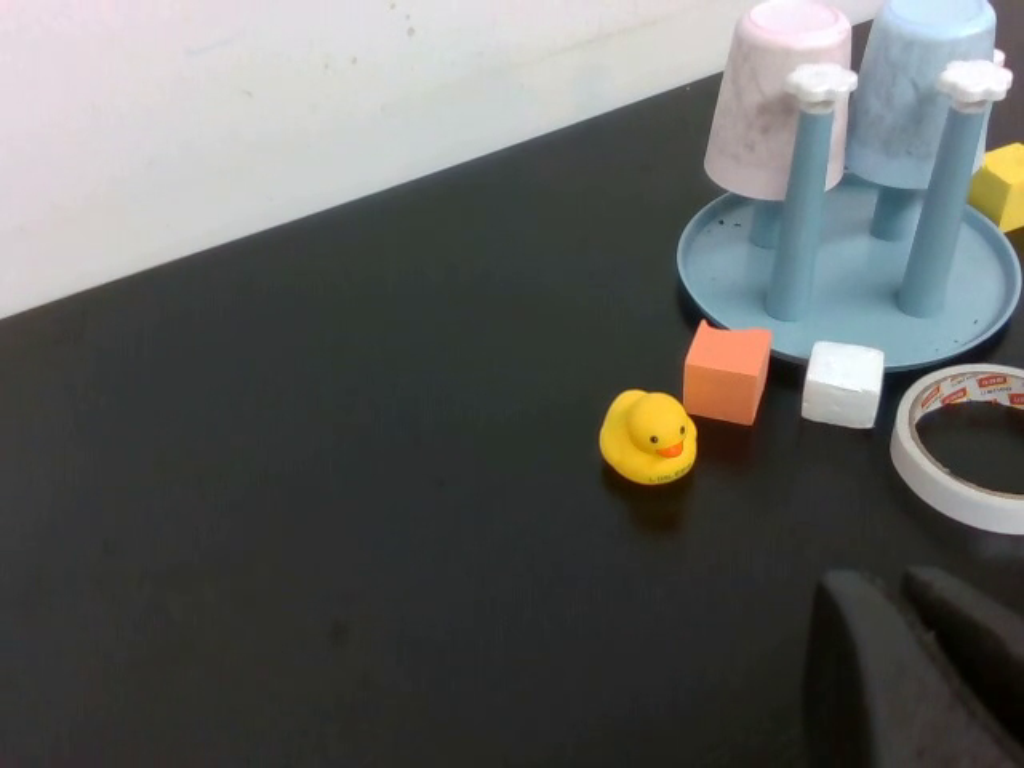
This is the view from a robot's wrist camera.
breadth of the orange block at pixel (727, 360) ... 3.9 cm.
